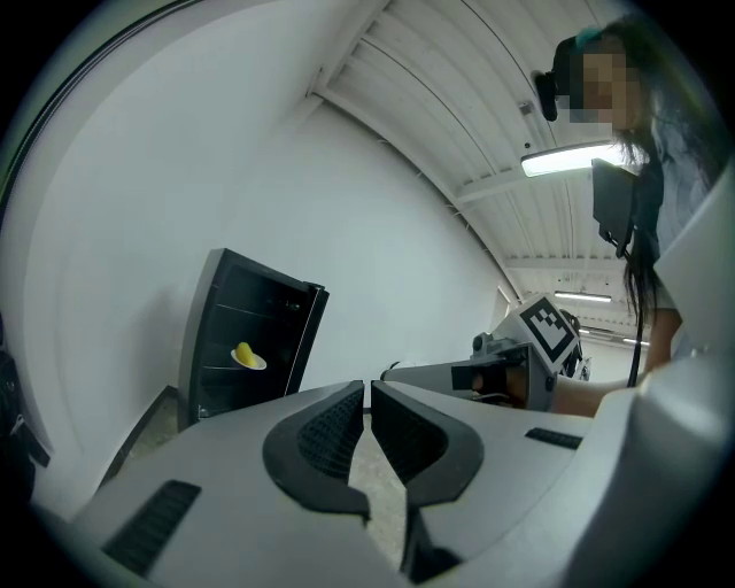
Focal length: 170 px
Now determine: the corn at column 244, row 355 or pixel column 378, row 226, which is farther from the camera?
pixel column 378, row 226
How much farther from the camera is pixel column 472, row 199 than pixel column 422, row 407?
approx. 176 cm
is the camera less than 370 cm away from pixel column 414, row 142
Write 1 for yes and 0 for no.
1
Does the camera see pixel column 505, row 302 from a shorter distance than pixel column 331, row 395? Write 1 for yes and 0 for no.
0
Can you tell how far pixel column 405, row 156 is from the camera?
approx. 167 cm
